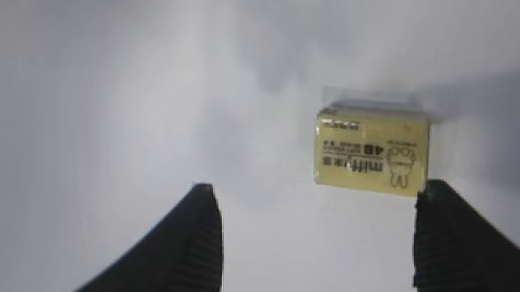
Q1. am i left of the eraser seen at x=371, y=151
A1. Yes

